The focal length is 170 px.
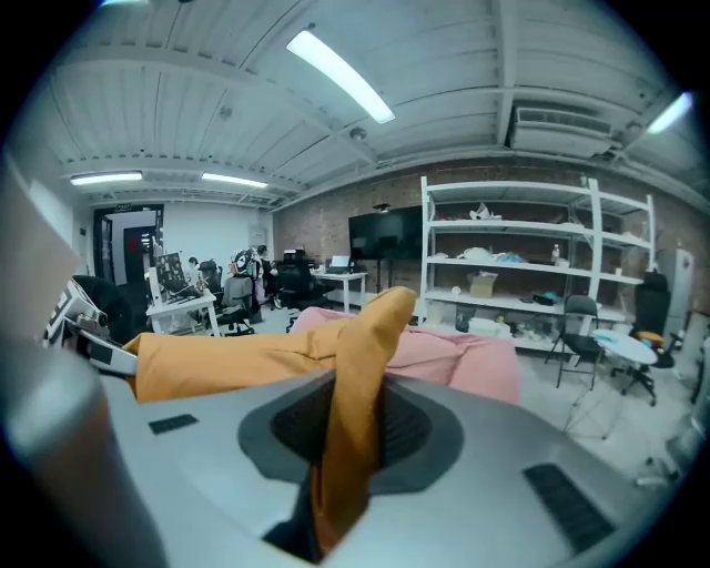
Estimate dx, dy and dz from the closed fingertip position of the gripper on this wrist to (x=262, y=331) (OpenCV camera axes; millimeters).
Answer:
(-1406, 575, 2156)

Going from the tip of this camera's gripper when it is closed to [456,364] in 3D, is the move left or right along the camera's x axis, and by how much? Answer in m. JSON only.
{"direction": "right", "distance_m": 0.244}

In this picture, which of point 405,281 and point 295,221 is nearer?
point 405,281

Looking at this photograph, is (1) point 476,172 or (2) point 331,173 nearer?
(1) point 476,172

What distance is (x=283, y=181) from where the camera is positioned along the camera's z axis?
317.9cm

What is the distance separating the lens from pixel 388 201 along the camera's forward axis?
2.64 metres

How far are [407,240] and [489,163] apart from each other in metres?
1.70

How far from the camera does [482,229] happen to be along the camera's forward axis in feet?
5.89

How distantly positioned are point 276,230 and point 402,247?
13.424ft

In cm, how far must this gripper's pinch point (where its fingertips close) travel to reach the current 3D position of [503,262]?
197.2

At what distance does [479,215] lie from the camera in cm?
160.4

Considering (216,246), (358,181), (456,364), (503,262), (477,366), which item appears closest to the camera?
(477,366)

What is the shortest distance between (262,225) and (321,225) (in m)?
2.35

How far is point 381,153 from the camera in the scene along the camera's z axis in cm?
246.0

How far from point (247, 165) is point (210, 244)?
2354 mm

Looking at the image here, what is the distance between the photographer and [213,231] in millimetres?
3456

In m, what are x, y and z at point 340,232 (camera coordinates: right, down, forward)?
(-0.354, -1.161, 3.320)

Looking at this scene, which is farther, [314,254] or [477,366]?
[314,254]

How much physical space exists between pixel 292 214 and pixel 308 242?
1089 mm

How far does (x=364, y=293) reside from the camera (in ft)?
10.00

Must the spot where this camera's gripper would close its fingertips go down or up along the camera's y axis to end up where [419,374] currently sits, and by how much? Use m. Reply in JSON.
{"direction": "down", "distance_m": 0.156}

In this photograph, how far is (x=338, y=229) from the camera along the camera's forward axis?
10.882 feet

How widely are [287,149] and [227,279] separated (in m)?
2.24

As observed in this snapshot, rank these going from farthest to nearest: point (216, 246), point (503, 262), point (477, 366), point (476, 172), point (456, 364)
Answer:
point (216, 246)
point (476, 172)
point (503, 262)
point (456, 364)
point (477, 366)

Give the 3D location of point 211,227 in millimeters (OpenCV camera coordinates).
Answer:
(-3788, -1587, 3395)

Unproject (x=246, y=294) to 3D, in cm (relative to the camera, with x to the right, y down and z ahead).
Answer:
(-126.9, 6.3, 172.3)

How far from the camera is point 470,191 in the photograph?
5.115ft
